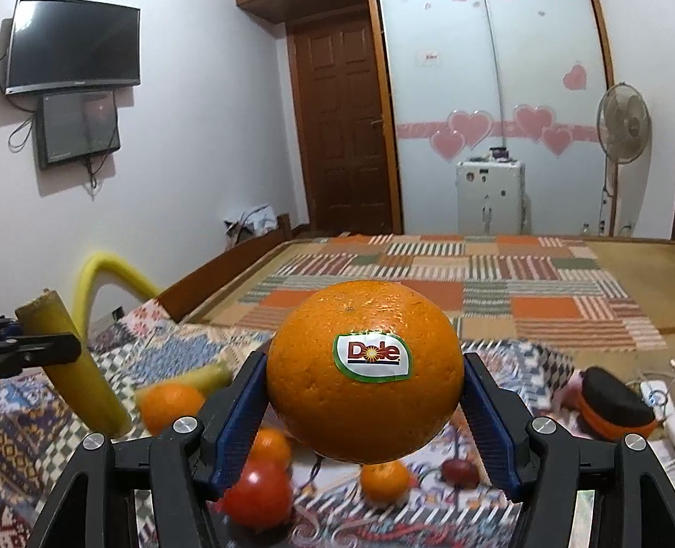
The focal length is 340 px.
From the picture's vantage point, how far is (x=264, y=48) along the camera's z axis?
234.8 centimetres

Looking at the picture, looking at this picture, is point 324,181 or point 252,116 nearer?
point 252,116

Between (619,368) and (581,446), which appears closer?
(581,446)

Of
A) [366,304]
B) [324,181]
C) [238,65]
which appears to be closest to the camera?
[366,304]

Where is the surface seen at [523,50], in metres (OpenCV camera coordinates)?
(1.122, -1.402, 1.509)

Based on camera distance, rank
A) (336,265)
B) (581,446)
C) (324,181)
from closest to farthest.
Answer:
(581,446) → (336,265) → (324,181)

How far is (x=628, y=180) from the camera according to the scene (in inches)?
52.01

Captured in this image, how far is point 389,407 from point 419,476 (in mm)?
173

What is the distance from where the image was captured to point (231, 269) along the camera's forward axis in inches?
46.00

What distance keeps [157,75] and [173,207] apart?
0.753 m

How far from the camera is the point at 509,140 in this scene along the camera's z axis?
5.837 feet

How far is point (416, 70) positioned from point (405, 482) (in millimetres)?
2218

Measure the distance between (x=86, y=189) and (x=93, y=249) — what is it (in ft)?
0.855

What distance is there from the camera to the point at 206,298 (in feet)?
3.394

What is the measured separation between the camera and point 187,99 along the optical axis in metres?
1.642

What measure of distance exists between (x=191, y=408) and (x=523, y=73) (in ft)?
7.463

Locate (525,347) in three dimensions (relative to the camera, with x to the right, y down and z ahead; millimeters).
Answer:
(202, 80, 318)

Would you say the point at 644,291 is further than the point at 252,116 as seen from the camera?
No

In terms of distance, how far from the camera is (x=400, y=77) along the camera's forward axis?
1.872m

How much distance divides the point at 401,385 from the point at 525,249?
47.81 inches

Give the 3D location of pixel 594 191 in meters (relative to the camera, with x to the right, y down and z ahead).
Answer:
(1.648, -0.541, 1.661)

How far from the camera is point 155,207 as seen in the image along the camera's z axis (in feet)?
4.959

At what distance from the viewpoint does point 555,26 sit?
134.4cm
